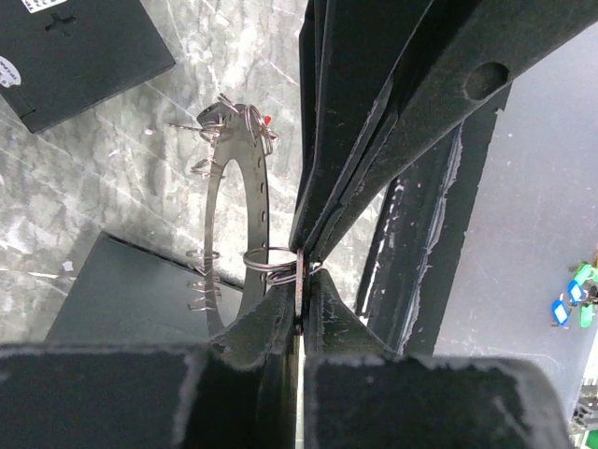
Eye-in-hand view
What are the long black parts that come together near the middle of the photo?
They are the fingers of the gripper.
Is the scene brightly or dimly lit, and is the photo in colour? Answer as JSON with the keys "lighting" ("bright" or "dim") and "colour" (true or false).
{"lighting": "bright", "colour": true}
Need depth of the spot at (299, 277) from the camera. Answer in a sentence.
That's 12.4cm.
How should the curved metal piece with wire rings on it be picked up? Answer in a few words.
Grip the flat metal, avoiding the wires.
